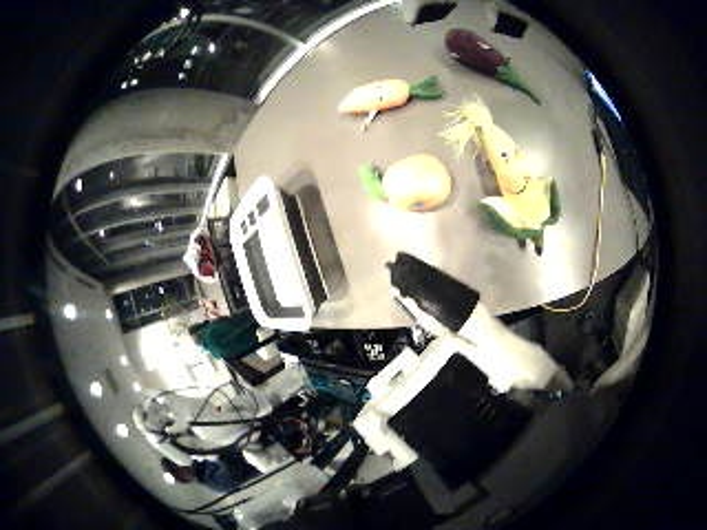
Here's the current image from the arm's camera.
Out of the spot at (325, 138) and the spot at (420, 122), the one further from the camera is the spot at (325, 138).
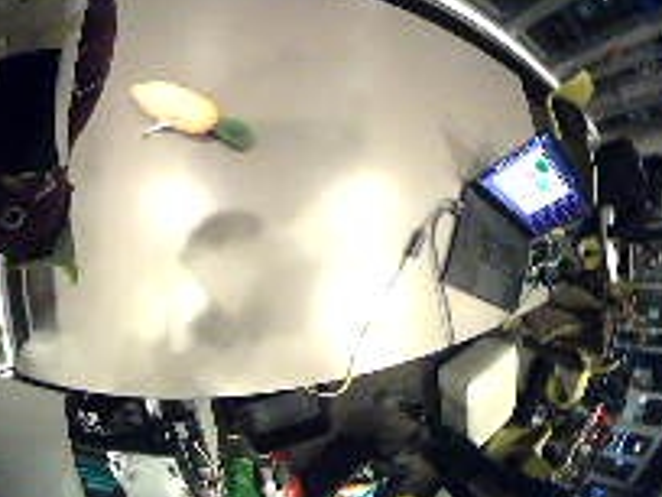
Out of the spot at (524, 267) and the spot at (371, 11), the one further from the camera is the spot at (524, 267).
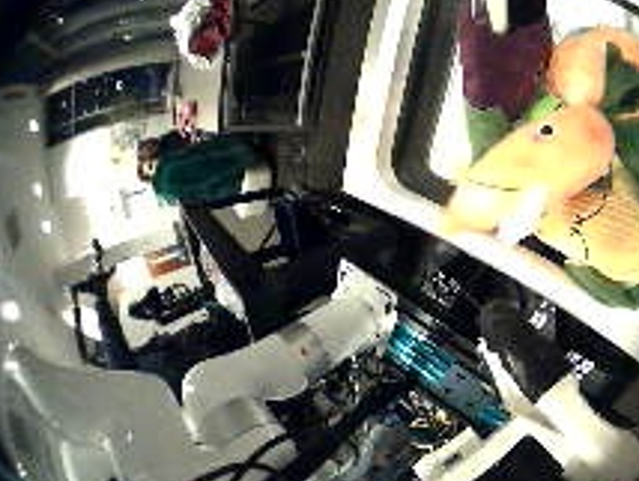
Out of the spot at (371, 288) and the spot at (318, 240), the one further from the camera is the spot at (318, 240).
